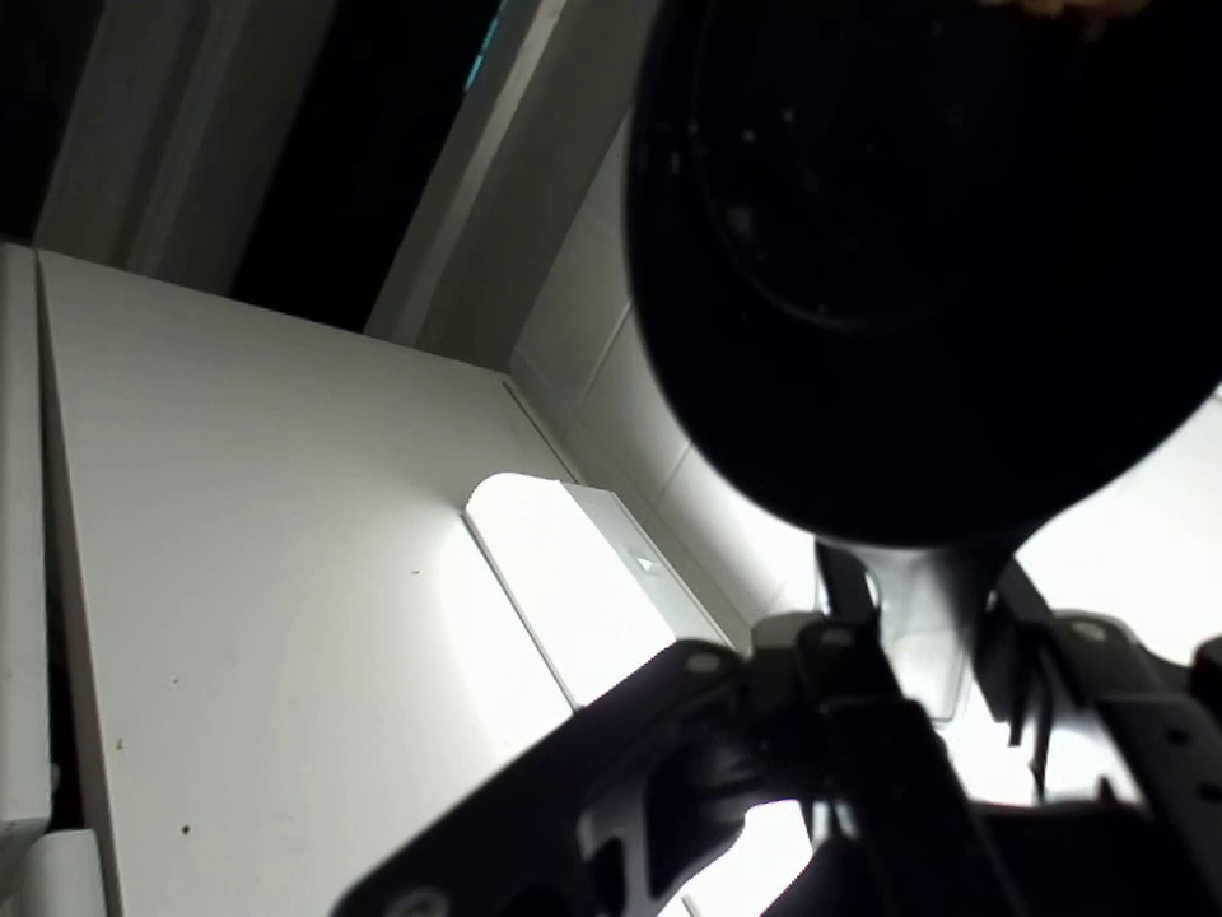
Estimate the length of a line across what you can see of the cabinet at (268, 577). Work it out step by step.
Real size ≈ 17.3 cm
Edges: (74, 593), (485, 561)
Apparent size = √((485 - 74)² + (593 - 561)²) = 412 px
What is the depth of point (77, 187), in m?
1.226
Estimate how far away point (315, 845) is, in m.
0.275
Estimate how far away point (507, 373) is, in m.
0.687
